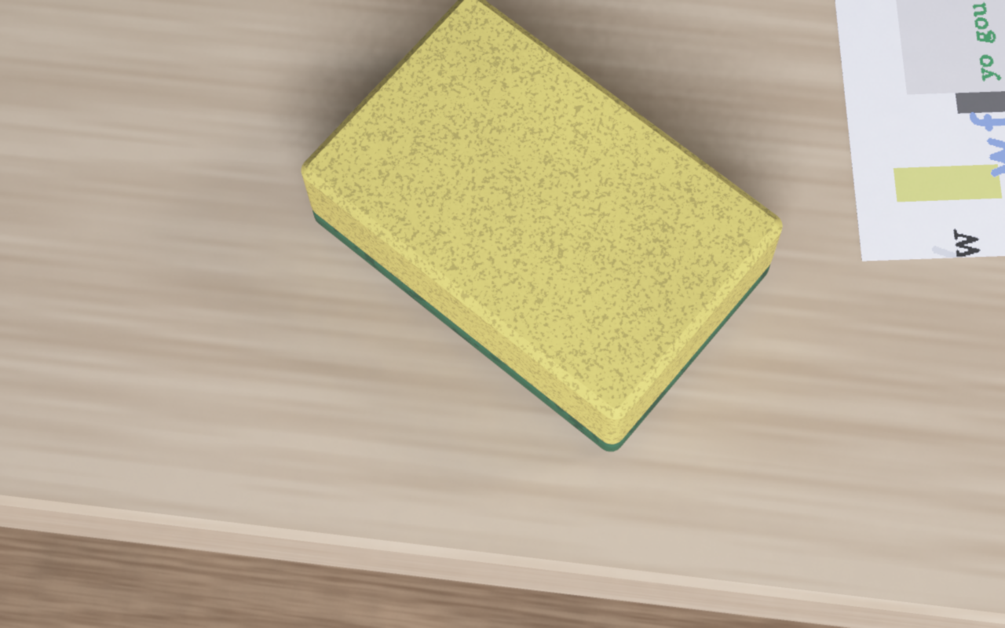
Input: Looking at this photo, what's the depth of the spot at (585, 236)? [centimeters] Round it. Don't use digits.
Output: Forty-three centimetres.
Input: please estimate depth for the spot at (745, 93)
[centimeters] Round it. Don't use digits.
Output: Forty-eight centimetres.
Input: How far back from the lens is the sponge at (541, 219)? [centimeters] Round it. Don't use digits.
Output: Forty-four centimetres.
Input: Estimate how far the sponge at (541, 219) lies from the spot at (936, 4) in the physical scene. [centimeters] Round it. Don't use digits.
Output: Thirteen centimetres.
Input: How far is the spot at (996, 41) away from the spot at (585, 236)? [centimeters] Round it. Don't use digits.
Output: Thirteen centimetres.
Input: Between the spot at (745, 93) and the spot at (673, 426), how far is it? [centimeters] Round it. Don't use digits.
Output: Nine centimetres.
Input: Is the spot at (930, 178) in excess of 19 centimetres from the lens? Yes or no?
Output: Yes.
